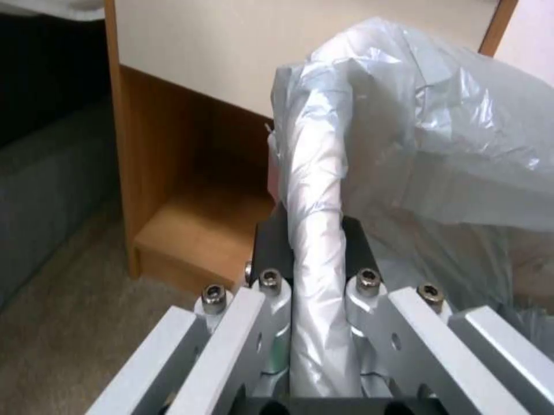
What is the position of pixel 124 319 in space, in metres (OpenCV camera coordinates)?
(-0.252, 0.138, 0.460)

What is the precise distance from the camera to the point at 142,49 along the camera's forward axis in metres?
0.320

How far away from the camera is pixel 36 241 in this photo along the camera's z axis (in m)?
0.447

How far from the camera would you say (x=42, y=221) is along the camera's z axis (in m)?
0.451

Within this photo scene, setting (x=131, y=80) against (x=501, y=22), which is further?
(x=131, y=80)

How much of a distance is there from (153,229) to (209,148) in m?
0.247

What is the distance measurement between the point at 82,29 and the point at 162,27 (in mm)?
182

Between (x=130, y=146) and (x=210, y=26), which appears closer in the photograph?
(x=210, y=26)

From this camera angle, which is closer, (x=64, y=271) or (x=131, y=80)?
(x=131, y=80)

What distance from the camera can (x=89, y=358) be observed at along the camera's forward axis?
1.351 ft

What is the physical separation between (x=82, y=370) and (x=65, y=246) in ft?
0.633

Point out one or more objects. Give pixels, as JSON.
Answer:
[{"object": "garbage bag", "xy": [317, 191]}]

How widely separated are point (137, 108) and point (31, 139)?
0.153m

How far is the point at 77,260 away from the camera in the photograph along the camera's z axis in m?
0.500

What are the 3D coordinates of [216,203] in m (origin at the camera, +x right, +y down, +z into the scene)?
(-0.127, -0.005, 0.581)

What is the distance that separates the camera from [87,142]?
1.629 ft

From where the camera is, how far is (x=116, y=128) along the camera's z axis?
1.256 ft

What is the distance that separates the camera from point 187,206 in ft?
1.832
